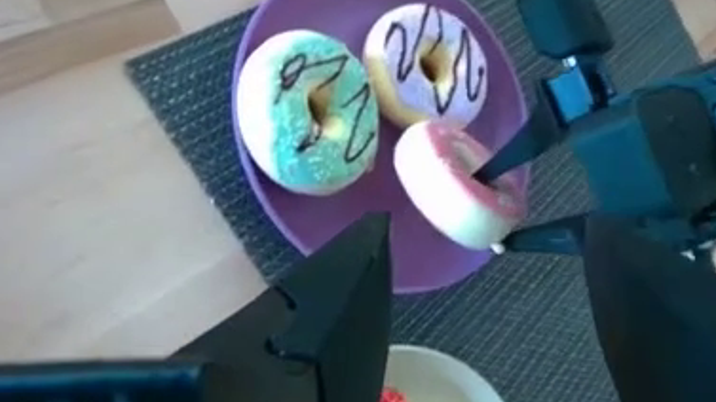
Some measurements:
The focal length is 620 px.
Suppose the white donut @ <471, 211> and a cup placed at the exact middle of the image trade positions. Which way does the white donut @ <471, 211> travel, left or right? left
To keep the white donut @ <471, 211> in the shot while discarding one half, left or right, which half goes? left
